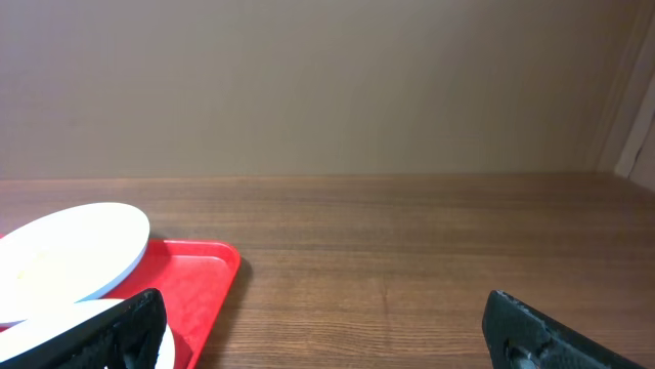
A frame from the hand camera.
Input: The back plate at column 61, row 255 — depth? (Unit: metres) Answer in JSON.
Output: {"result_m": 0.40}
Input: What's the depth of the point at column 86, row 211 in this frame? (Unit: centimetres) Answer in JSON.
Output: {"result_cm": 44}
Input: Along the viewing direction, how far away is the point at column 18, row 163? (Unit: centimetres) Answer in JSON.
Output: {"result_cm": 64}
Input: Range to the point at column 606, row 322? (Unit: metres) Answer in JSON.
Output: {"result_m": 0.31}
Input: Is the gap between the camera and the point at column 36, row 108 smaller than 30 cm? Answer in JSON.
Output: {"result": false}
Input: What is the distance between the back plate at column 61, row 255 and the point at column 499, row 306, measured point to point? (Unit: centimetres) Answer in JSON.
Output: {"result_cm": 48}
